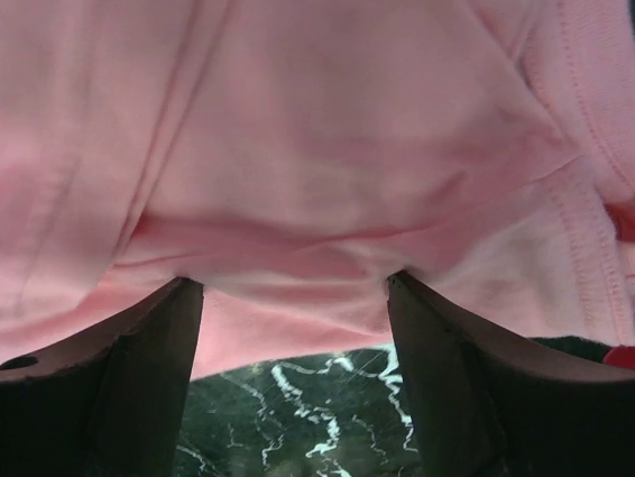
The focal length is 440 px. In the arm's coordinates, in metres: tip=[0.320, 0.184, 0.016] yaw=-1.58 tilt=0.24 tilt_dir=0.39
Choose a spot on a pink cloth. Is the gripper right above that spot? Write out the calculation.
Pink cloth: pixel (283, 129)
Going straight down, the gripper lands at: (293, 281)
Error right in the image ≈ -0.001 m
Error up in the image ≈ 0.054 m
Image right, in the arm's axes = (cos(yaw), sin(yaw)) = (cos(-1.58), sin(-1.58)) = (-0.009, -1.000)
Image up, in the arm's axes = (-sin(yaw), cos(yaw)) = (1.000, -0.009)
Move = error right × image right + error up × image up = -0.001 × (-0.009, -1.000) + 0.054 × (1.000, -0.009) = (0.054, 0.001) m
Target = tip + move = (0.320, 0.184) + (0.054, 0.001) = (0.374, 0.185) m
Length of the move = √(0.054² + 0.001²) = 0.054 m
Lined up (within 0.02 m)? 0.054 ≥ 0.02, so no
